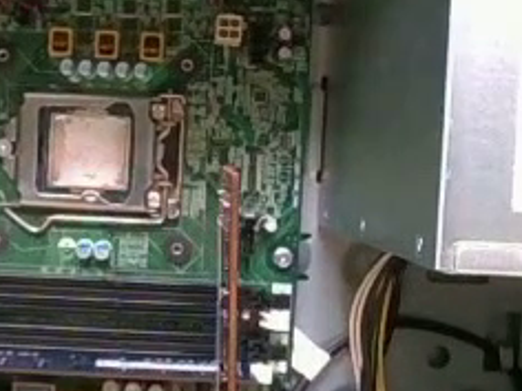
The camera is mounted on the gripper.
What's the range from the camera to the CPU socket (centimeters)? Roughly is fine. Answer: approximately 35 cm
Guess how far the green motherboard is from the lens. Report lengths in centimeters. Roughly is fine. Answer: approximately 35 cm
Could you tell me the width of the CPU socket (centimeters)? Roughly is fine. Answer: approximately 5 cm
Before I go further, how long is the CPU socket (centimeters)? Roughly is fine. Answer: approximately 7 cm
What is the direct line distance between the CPU socket near x=91, y=160 and the green motherboard near x=60, y=49 (centimeters)? Roughly is fine. Answer: approximately 5 cm
